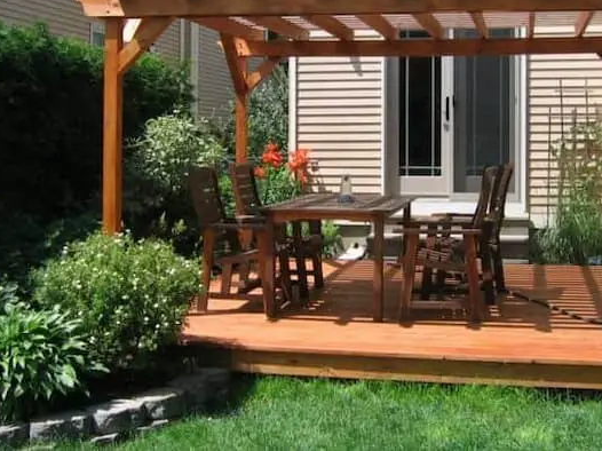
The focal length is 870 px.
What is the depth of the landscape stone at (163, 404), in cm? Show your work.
Edges: (135, 398), (185, 398)
Physical size ≈ 25.7 cm
Size in pixels = 185 − 135 = 50 px
Depth = focal length × physical size ÷ size in pixels = 870 × 25.7 ÷ 50 = 447.2 cm
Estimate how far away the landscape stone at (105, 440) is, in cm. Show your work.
Edges: (90, 442), (121, 437)
Physical size ≈ 15.4 cm
Size in pixels = √((121 − 90)² + (442 − 437)²) = 31 px
Depth = focal length × physical size ÷ size in pixels = 870 × 15.4 ÷ 31 = 432.2 cm
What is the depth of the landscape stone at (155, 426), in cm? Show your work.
Edges: (137, 429), (170, 422)
Physical size ≈ 17.0 cm
Size in pixels = √((170 − 137)² + (429 − 422)²) = 34 px
Depth = focal length × physical size ÷ size in pixels = 870 × 17.0 ÷ 34 = 435.0 cm
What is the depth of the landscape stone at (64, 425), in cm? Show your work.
Edges: (28, 430), (91, 423)
Physical size ≈ 30.1 cm
Size in pixels = √((91 − 28)² + (430 − 423)²) = 63 px
Depth = focal length × physical size ÷ size in pixels = 870 × 30.1 ÷ 63 = 415.7 cm
